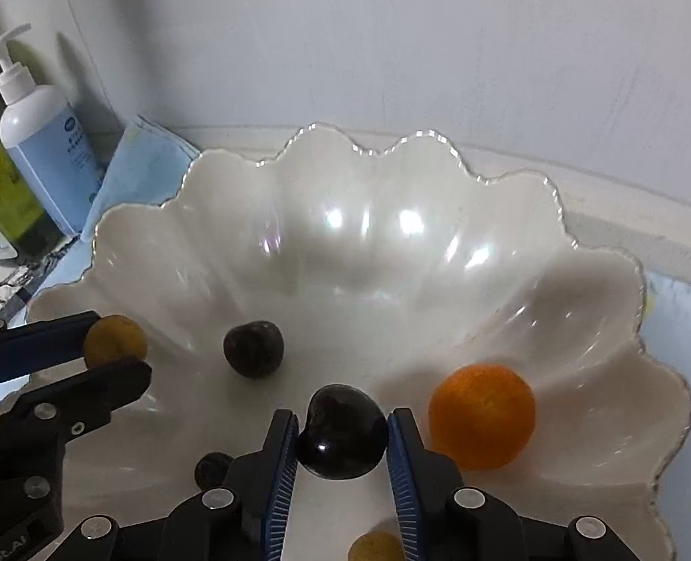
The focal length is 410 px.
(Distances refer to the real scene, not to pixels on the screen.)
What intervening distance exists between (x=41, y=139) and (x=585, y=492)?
1.194 ft

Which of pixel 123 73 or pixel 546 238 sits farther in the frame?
pixel 123 73

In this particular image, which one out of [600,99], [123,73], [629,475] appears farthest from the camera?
[123,73]

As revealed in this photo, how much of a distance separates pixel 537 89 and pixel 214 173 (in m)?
0.177

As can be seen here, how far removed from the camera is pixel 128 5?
0.190 meters

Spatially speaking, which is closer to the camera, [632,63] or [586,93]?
[632,63]

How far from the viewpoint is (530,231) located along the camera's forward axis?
0.182m

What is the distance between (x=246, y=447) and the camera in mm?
174

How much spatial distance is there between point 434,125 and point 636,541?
8.56 inches

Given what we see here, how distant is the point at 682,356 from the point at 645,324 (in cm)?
3.1

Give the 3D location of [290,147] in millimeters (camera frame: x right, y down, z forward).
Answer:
(-31, -74, 221)

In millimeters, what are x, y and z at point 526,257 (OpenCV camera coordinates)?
(86, -12, 183)

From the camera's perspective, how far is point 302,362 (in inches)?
7.89

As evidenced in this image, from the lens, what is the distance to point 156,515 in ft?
0.485

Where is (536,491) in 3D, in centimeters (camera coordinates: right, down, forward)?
(7.9, 8.5, 13.9)

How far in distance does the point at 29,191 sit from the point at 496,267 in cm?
34.2

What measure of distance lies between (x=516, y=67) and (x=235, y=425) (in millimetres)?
221

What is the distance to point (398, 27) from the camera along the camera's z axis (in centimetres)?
17.6

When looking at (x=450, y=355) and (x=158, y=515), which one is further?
(x=450, y=355)

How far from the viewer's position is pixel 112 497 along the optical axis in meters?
0.144

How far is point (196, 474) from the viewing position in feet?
0.516

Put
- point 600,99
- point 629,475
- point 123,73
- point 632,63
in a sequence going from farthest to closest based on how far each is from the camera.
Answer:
point 123,73 → point 600,99 → point 632,63 → point 629,475

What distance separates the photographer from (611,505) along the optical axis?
107 millimetres
